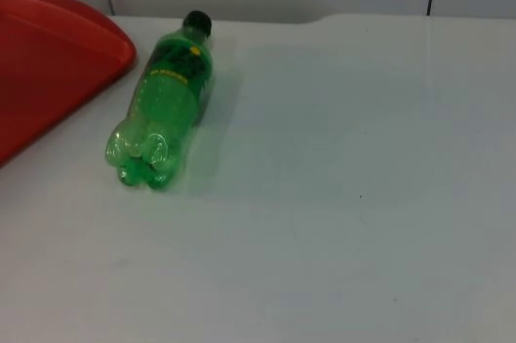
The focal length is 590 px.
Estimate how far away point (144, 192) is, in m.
0.534
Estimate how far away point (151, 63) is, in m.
0.570
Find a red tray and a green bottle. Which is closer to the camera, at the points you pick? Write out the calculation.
Red tray: at (63, 53), depth ≈ 66.8 cm
Green bottle: at (146, 147), depth ≈ 50.5 cm
Depths: 50.5 < 66.8
Answer: green bottle
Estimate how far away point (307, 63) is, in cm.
66.1
